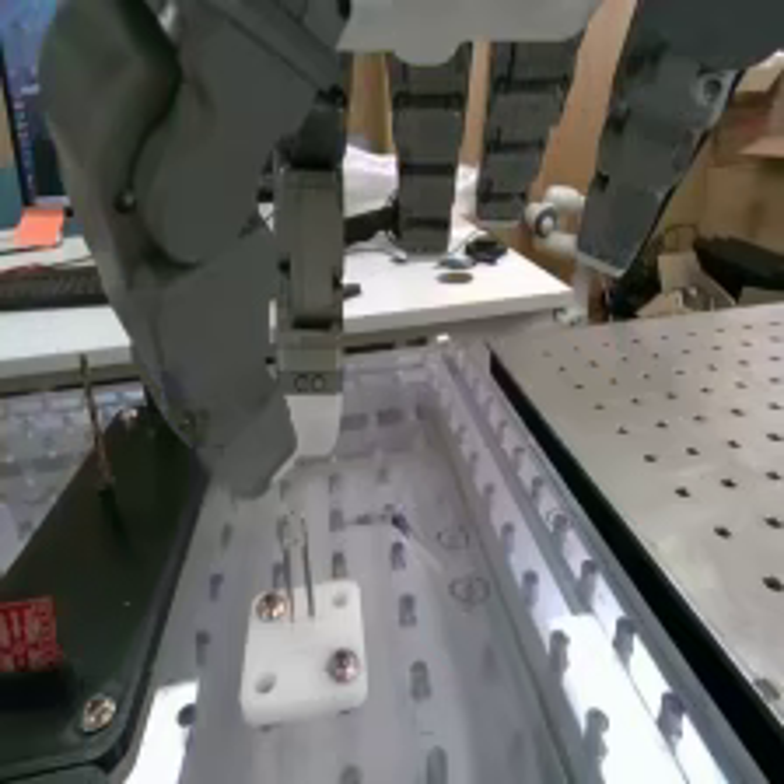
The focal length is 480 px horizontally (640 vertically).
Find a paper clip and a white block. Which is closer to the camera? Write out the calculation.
Paper clip: pixel (309, 582), depth ≈ 17.6 cm
White block: pixel (302, 680), depth ≈ 14.9 cm
Depths: 14.9 < 17.6
Answer: white block
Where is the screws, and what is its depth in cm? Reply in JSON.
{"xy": [344, 666], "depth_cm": 15.1}
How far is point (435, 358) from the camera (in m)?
0.358
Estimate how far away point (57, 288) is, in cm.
79.0
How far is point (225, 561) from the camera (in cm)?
20.1
